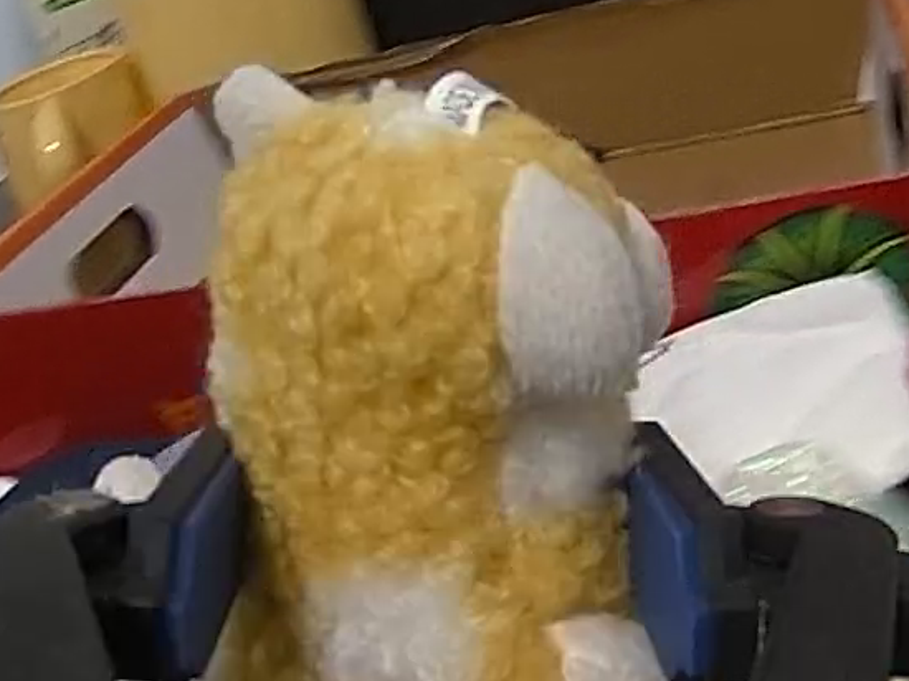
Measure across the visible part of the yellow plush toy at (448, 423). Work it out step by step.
Real span ≈ 4.0 cm
Edges: (229, 432), (627, 416)
Apparent span = sqrt((627 - 229)^2 + (432 - 416)^2) = 398 px
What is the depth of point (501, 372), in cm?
11.2
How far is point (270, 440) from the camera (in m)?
0.118
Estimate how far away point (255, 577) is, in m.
0.119
